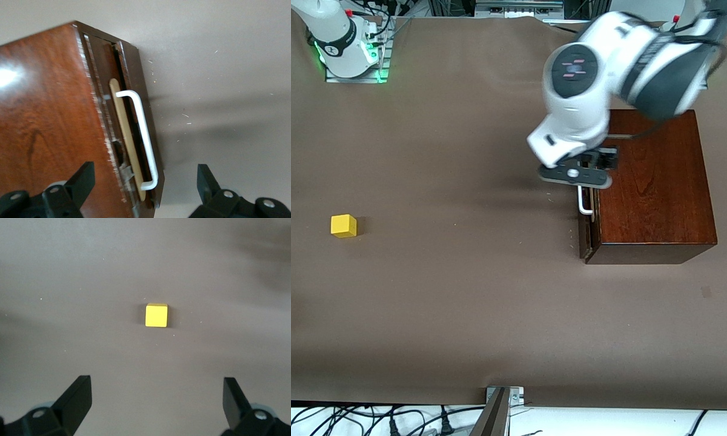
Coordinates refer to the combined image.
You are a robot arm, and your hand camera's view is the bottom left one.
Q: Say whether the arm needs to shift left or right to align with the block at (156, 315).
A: Left
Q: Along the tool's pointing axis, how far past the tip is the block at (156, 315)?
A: 14.3 inches
